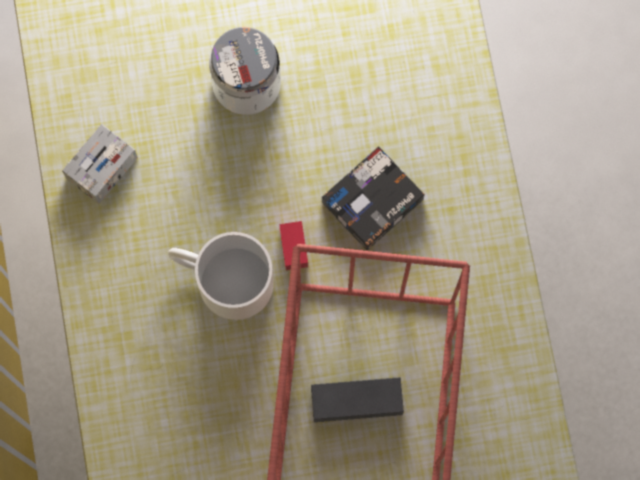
**What's the z-distance of the jar at (245, 70) from the camera? Use a full sentence.**
From the look of it, the jar at (245, 70) is 6.9 ft from the camera.

**Could you tell me whether the jar at (245, 70) would fit into a gap 0.45 ft wide? (Y/N)**
Y.

**Width of the box at (100, 163) greater than 0.3 ft? (Y/N)**
N.

**Estimate how far from the lens the mug at (231, 274) is. Use a full sentence.**
The mug at (231, 274) has a depth from the camera of 7.1 ft.

**Along the viewing direction, how far away is the box at (100, 163)? Use a full sentence.**
The range from the camera to the box at (100, 163) is 7.0 ft.

